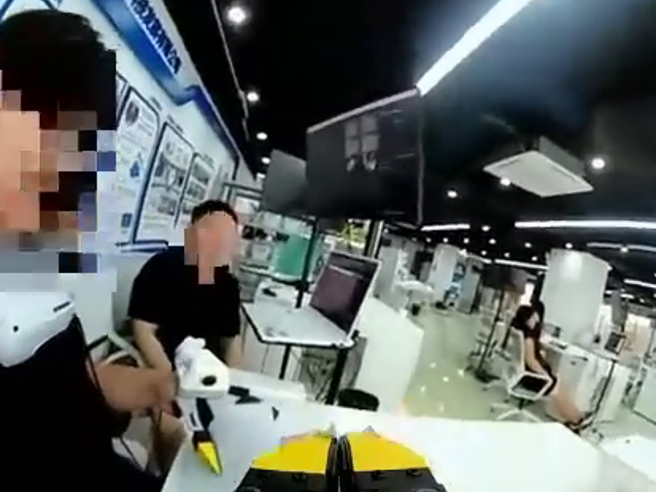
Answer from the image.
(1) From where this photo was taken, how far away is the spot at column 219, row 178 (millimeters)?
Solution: That's 4886 millimeters.
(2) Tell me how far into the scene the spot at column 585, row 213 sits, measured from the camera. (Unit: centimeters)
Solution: I'd estimate 388.6 centimeters.
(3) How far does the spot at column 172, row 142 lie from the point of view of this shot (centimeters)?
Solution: 275.1 centimeters or so.
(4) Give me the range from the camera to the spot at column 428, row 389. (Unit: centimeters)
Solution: Looks like 328.6 centimeters.
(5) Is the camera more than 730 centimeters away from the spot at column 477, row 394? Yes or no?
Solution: no
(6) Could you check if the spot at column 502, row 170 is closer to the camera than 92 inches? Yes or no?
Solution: no
